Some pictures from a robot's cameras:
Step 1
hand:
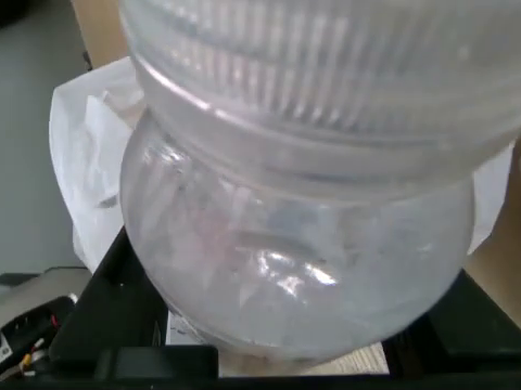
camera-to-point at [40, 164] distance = 97.1 centimetres.
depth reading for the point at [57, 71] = 113.7 centimetres.
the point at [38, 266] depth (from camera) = 84.0 centimetres.
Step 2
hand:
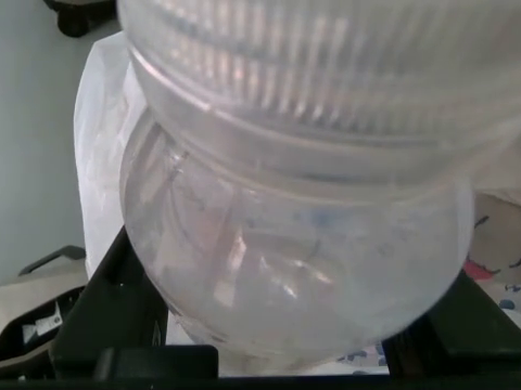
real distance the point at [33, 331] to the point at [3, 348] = 5.6 centimetres.
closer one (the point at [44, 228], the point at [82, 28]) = The point at [44, 228].
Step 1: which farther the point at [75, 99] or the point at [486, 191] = The point at [75, 99].
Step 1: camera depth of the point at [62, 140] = 25.7 centimetres.
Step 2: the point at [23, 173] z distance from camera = 102.4 centimetres.
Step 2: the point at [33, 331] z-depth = 68.2 centimetres.
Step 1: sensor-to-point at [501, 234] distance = 36.1 centimetres.
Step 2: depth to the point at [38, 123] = 112.3 centimetres.
